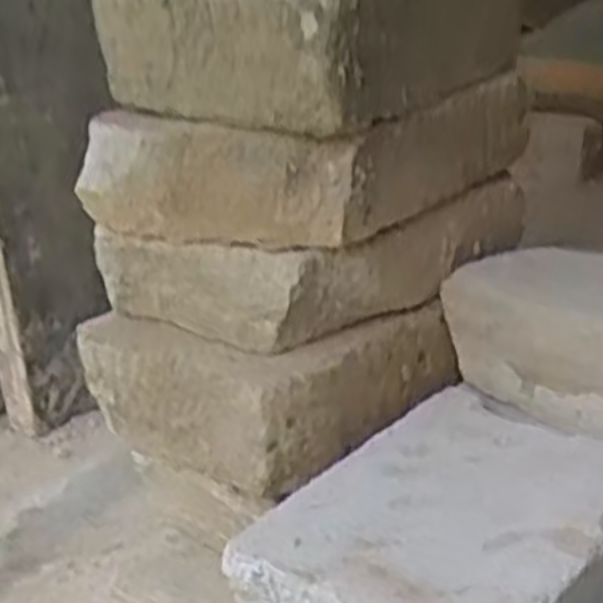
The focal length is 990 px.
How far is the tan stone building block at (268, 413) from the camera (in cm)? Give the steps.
Endpoints: (87, 386), (456, 372)
Real span ~ 29.7 cm
Span in the image = sqrt((456 - 87)**2 + (386 - 372)**2) = 369 px
Distance from the camera = focal length * real span / span in the image = 990 * 29.7 / 369 = 79.7 cm
